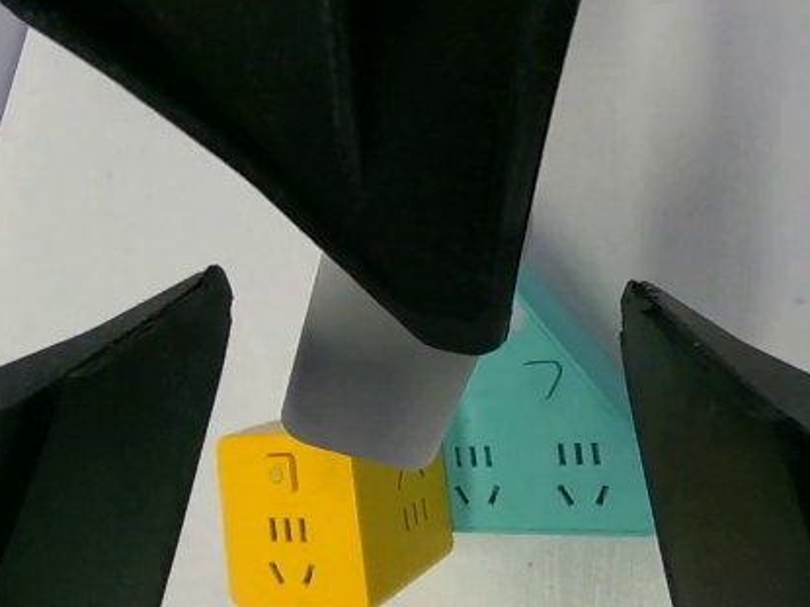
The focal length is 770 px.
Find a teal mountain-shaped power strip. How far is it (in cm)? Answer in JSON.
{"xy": [541, 449], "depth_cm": 27.6}
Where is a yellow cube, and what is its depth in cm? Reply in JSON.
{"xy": [328, 531], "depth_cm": 24.7}
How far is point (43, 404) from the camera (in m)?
0.09
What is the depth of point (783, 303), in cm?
28.3
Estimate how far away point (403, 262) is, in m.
0.11
